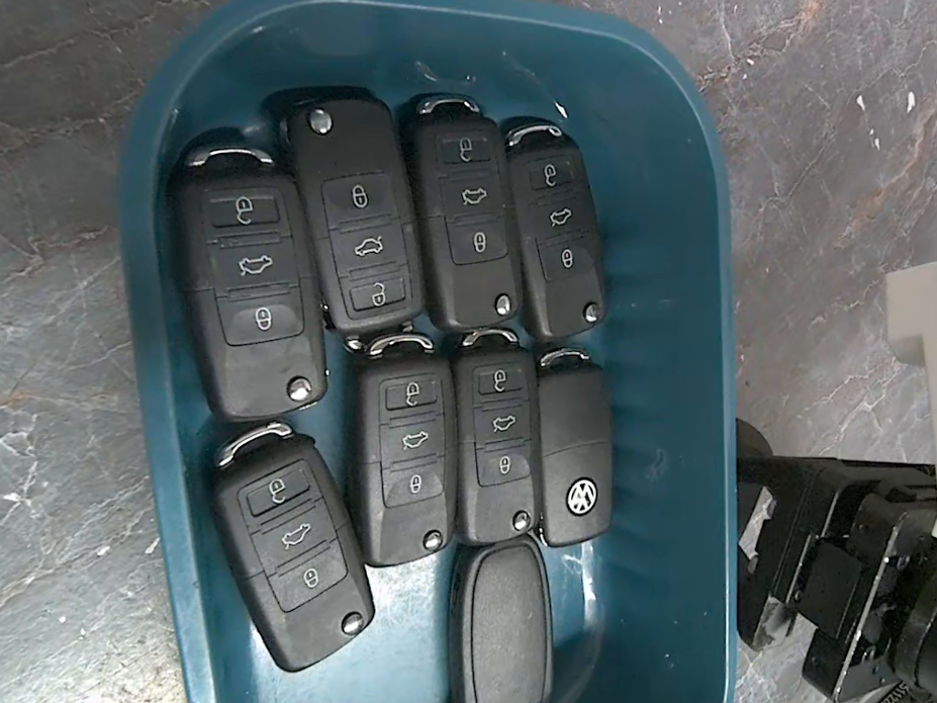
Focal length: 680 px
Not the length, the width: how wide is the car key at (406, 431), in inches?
Maybe 1.2 inches.
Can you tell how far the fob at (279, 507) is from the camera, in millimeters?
Its depth is about 194 millimeters.
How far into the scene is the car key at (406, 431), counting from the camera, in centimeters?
Around 21.0 centimeters.
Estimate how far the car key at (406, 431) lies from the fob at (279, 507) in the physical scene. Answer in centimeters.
That's roughly 4.1 centimeters.
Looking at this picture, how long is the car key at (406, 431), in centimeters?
My estimate is 6.8 centimeters.
